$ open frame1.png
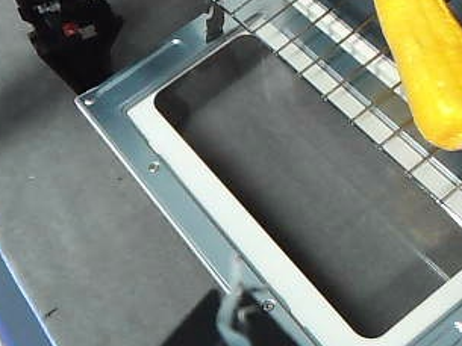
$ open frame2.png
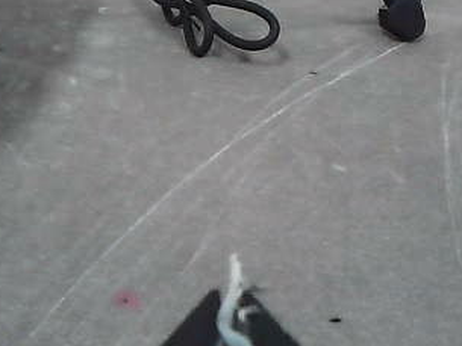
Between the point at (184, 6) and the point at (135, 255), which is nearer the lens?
Looks like the point at (135, 255).
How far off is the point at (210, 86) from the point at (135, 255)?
Straight line: 18 centimetres.
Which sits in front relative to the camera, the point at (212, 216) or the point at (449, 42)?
That would be the point at (212, 216).
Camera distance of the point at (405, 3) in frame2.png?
Its depth is about 54 centimetres.
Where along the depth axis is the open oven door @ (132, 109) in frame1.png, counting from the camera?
About 47 centimetres.
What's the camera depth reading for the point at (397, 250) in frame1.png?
The point at (397, 250) in frame1.png sits about 43 centimetres away.
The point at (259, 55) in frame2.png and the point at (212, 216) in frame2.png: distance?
Close to 20 centimetres.
